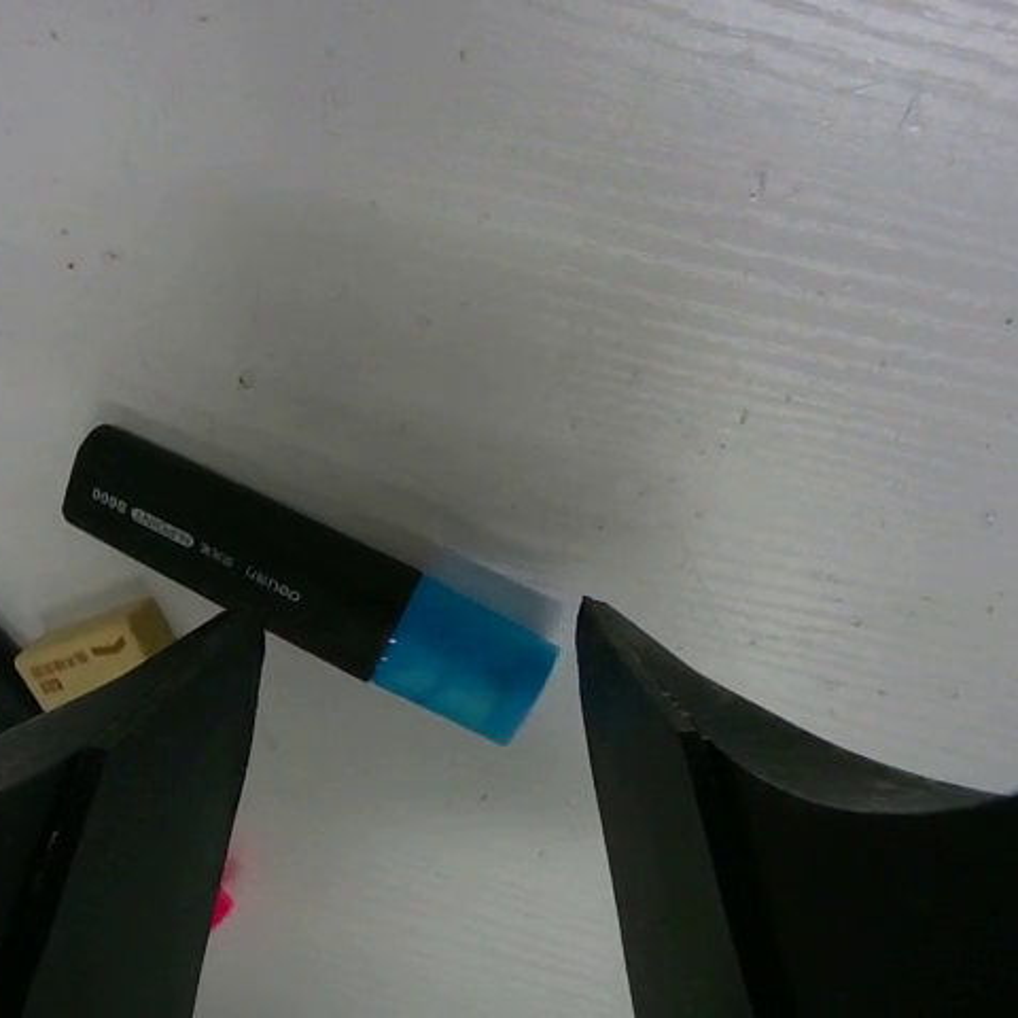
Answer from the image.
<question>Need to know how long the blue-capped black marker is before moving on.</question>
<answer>Estimated 10.4 cm.</answer>
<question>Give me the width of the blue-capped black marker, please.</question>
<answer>The blue-capped black marker: about 2.5 cm.</answer>
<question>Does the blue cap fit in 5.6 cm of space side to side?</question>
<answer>Yes</answer>
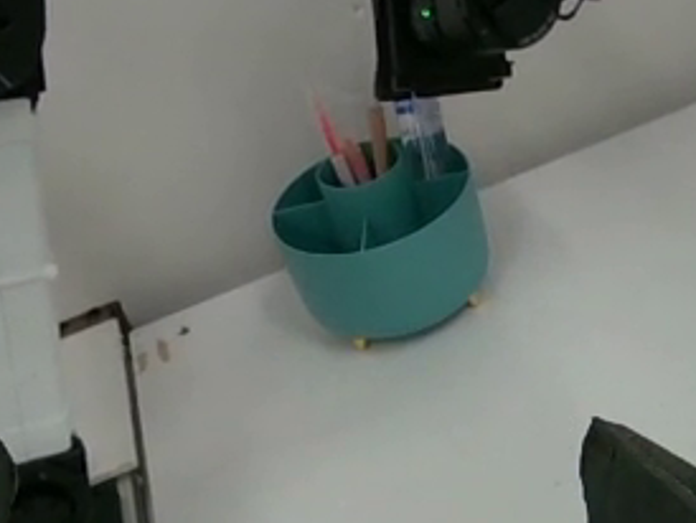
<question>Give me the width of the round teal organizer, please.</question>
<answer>The round teal organizer: about 13.6 cm.</answer>
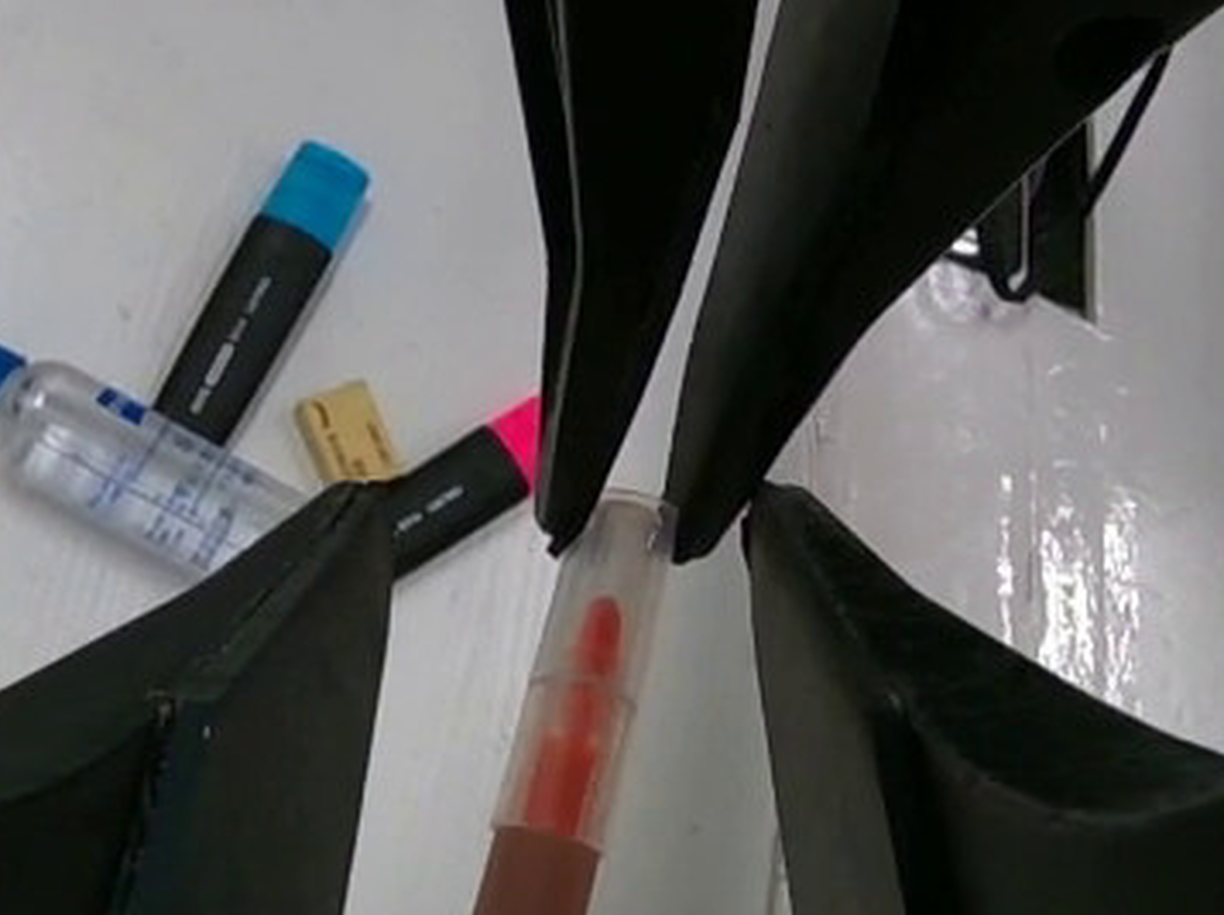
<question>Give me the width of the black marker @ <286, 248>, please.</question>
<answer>The black marker @ <286, 248>: about 2.5 cm.</answer>
